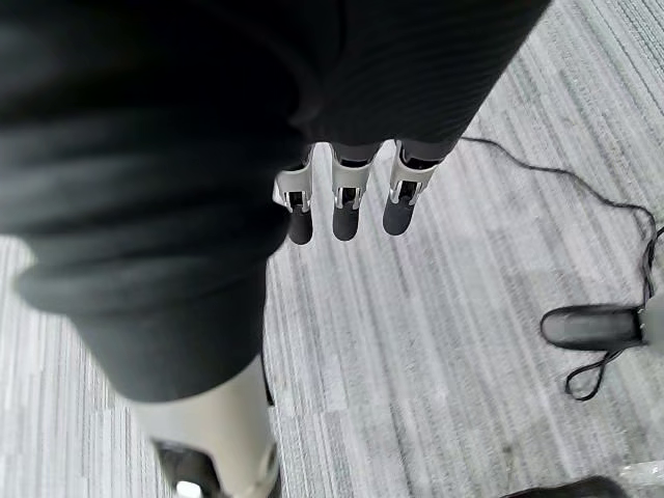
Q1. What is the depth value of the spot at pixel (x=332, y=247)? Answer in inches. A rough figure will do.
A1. 25in.

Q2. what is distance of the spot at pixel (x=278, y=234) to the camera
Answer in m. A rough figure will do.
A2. 0.07m.

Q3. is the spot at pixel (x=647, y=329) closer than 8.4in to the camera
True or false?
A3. False.

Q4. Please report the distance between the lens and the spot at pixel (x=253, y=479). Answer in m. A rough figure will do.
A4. 0.08m.

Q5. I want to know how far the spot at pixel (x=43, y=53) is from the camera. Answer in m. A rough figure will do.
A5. 0.04m.

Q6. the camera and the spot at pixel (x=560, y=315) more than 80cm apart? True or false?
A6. False.

